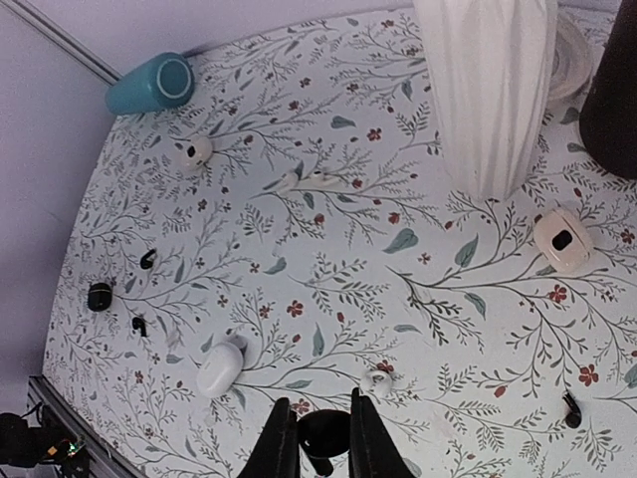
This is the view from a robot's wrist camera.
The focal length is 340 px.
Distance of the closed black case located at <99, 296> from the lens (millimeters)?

442 mm

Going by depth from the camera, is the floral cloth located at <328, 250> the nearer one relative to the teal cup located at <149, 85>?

Yes

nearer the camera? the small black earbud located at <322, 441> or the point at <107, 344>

The small black earbud located at <322, 441>

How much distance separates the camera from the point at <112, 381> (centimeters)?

40.5 cm

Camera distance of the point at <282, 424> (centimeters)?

7.5 cm

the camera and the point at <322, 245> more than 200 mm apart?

Yes

